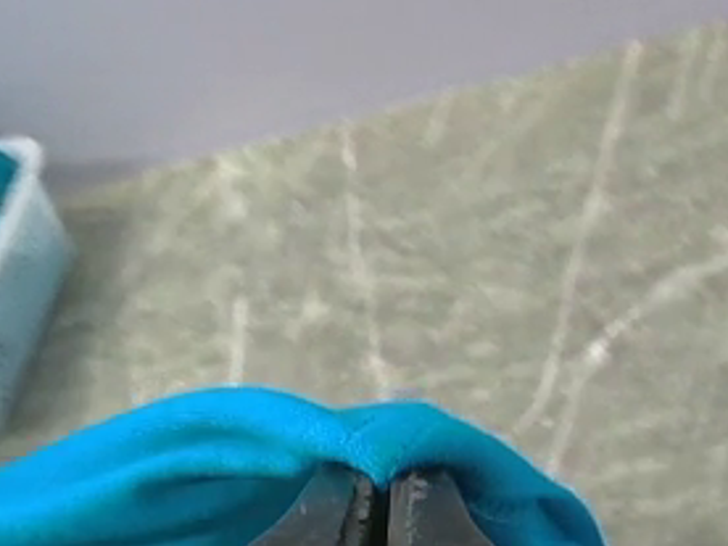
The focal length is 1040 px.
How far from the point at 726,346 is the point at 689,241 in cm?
8.4

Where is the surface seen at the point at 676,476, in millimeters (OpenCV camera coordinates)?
(174, 113, 562)

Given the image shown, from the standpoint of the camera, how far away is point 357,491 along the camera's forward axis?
4.49 inches

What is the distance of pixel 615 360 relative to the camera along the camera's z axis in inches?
24.51

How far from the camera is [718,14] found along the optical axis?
0.751m

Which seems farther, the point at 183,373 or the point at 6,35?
the point at 6,35

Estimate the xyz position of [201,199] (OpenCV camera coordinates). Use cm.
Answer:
(-13.6, -6.1, 89.0)

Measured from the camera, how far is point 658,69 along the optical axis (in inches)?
29.51

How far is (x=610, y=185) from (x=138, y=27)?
1.254 feet

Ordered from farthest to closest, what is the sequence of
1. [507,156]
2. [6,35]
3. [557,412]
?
[6,35] > [507,156] > [557,412]

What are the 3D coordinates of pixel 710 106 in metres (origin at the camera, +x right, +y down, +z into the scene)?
(0.239, -0.114, 0.707)

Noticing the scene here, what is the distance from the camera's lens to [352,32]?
0.802 m

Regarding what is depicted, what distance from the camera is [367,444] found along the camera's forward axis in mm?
131

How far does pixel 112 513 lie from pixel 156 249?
0.731 m

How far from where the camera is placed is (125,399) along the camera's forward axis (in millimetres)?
786

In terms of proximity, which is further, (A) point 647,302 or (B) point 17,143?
(B) point 17,143

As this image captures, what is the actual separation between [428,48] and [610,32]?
13.8 cm

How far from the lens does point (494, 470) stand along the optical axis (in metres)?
0.141

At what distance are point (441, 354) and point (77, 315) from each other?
34.1cm

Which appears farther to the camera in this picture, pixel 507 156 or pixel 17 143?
pixel 17 143

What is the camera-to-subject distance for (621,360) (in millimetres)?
621

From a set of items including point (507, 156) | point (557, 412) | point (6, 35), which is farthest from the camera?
point (6, 35)

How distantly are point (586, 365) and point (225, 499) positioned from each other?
0.498 metres
